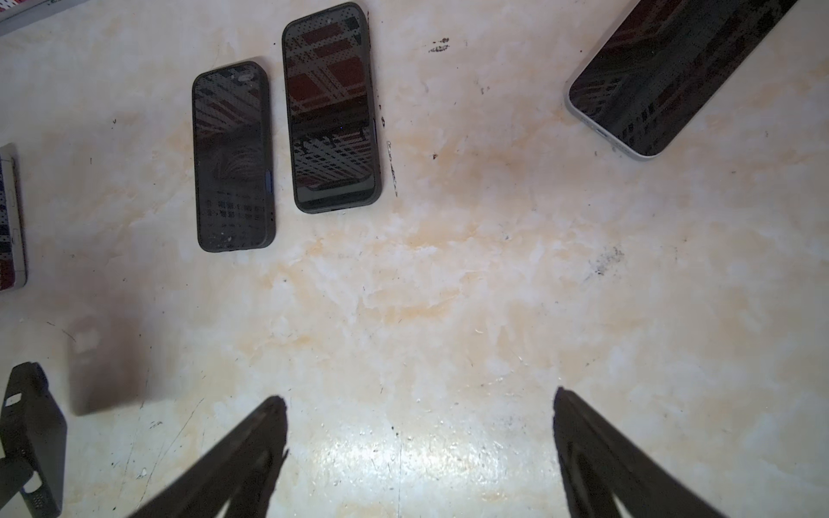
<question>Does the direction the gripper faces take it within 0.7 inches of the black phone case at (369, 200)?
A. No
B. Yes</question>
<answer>A</answer>
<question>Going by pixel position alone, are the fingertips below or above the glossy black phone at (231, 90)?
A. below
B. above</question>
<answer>A</answer>
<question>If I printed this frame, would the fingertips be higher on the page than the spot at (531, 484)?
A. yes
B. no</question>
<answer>A</answer>
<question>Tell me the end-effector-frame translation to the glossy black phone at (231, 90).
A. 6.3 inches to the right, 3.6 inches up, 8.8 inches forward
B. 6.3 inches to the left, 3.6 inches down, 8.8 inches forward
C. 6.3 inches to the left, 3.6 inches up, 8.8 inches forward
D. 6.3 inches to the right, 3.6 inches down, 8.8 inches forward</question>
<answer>C</answer>
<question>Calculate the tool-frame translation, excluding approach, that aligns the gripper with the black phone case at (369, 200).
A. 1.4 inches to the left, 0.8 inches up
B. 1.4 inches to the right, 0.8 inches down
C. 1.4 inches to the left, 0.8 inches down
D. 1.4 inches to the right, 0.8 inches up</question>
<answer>A</answer>
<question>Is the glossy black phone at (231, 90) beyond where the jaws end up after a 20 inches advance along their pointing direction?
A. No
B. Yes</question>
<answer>A</answer>
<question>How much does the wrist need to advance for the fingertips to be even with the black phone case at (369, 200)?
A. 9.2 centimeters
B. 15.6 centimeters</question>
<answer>B</answer>
